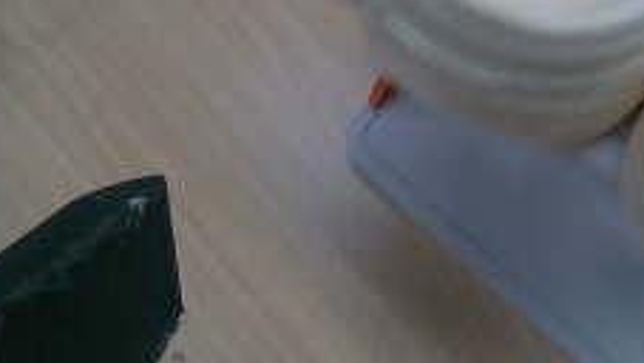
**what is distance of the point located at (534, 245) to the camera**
Close to 12.4 in.

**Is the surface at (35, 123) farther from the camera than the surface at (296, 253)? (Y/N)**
Y

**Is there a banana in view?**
No, there isn't one.

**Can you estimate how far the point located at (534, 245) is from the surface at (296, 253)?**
I get 5.0 in.

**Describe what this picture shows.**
A blurry close view of a light wood-grain surface with a pale grey flat object, a whitish round container with a ridged rim, a small orange piece, and a dark pointed shape at the lower left.

